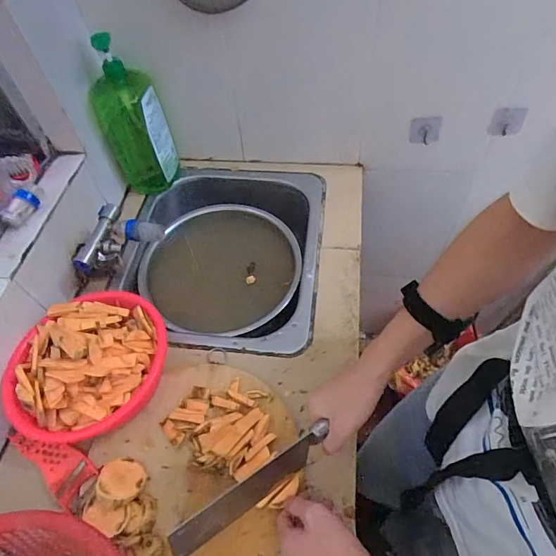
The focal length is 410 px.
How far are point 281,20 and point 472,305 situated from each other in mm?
522

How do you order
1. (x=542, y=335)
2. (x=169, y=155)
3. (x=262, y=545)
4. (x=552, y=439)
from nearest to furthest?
(x=552, y=439), (x=542, y=335), (x=262, y=545), (x=169, y=155)

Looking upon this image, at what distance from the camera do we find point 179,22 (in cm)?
61.5

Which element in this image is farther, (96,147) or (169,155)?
(169,155)

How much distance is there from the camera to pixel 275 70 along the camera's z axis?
72.5 centimetres

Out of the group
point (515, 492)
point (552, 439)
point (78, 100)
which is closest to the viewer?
point (552, 439)

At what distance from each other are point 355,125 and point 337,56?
15.1 centimetres

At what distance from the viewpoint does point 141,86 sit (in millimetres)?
706

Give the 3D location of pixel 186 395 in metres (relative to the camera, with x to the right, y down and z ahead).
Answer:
(-0.136, 0.174, 0.599)

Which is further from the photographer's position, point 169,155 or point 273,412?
point 169,155

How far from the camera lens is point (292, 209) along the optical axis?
33.06 inches

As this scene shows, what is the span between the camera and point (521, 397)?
34.6 centimetres

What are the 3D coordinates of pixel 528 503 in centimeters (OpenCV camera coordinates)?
(22.4, 20.2, 36.4)

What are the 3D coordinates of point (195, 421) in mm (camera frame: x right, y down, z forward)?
(-116, 201, 570)

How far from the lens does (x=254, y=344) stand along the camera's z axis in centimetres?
66.5

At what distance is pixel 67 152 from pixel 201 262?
318 mm

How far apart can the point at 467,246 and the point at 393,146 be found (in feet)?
1.639

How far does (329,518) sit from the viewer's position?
423 mm

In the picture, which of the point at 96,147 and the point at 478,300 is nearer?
the point at 478,300

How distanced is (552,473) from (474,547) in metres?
0.182

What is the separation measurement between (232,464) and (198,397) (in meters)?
0.113

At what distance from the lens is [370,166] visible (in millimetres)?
887

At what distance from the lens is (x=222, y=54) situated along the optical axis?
26.93 inches
